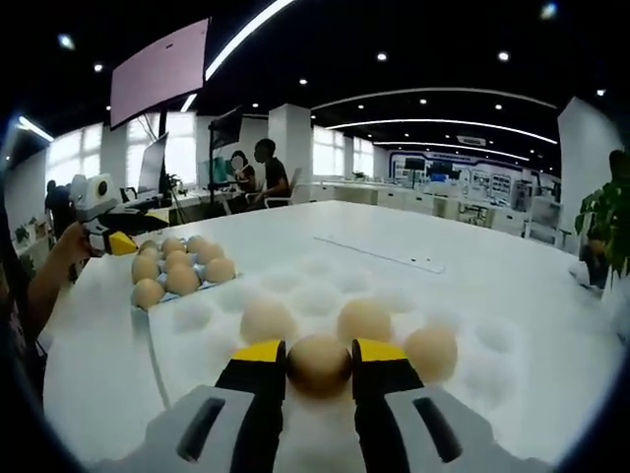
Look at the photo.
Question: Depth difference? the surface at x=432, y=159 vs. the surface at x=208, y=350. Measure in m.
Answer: The surface at x=432, y=159 is 5.4 meters farther back.

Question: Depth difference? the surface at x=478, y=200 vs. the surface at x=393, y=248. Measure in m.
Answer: The surface at x=478, y=200 is 1.8 meters farther back.

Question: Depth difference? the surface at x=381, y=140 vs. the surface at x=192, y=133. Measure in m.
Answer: The surface at x=381, y=140 is 2.4 meters farther back.

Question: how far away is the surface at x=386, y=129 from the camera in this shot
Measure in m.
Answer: It's 5.4 meters away.

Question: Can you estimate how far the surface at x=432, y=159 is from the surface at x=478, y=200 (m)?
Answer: Looks like 4.1 meters.

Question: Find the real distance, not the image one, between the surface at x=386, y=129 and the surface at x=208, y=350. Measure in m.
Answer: 6.8 meters

